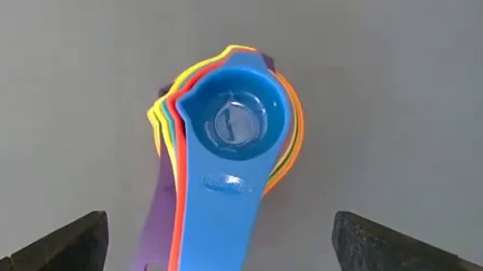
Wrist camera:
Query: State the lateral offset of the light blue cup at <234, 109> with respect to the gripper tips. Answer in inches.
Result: 0.6 inches right to line up with the light blue cup at <234, 109>.
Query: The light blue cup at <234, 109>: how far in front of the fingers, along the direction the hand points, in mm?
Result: Something like 100 millimeters.
